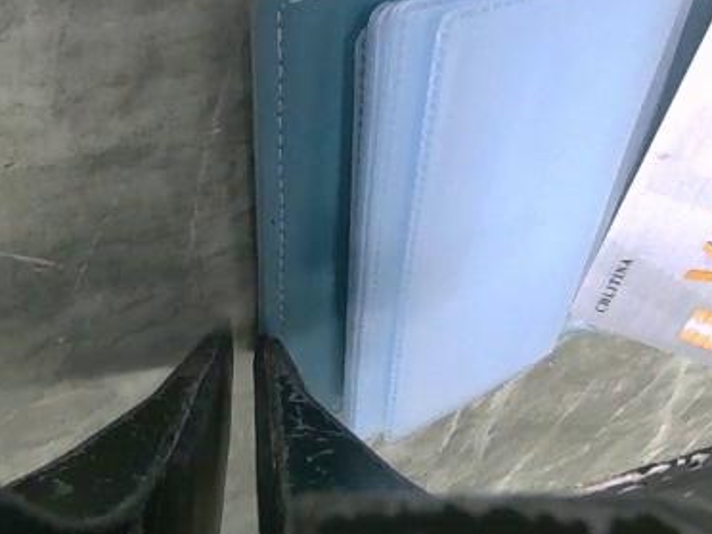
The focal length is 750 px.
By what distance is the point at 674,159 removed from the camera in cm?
14.8

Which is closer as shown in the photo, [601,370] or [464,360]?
[464,360]

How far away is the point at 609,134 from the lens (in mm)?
138

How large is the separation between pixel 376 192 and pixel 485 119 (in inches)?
0.79

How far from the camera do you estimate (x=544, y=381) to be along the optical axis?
0.214 metres

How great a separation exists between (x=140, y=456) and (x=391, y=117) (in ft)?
0.196

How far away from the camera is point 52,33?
0.320 ft

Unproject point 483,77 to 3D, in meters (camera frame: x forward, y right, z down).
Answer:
(0.113, 0.018, -0.028)

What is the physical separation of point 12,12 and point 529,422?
0.591 ft

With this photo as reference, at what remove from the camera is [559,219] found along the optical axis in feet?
0.478

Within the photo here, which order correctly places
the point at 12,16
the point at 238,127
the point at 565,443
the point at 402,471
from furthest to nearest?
the point at 565,443, the point at 402,471, the point at 238,127, the point at 12,16

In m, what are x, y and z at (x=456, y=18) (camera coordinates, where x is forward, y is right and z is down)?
(0.104, 0.013, -0.034)

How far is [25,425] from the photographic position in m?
0.139

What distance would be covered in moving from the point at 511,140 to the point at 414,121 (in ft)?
0.066

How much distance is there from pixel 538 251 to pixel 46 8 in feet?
0.324

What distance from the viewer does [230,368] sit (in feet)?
0.393

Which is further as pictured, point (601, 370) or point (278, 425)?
point (601, 370)

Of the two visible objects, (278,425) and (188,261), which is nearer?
(278,425)

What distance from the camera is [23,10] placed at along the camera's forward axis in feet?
0.309

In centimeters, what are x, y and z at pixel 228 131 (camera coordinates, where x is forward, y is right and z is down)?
(12.0, -2.1, -2.2)

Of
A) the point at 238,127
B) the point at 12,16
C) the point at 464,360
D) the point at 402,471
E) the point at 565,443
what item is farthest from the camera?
the point at 565,443

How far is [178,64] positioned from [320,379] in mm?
74

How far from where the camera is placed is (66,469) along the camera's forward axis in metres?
0.078
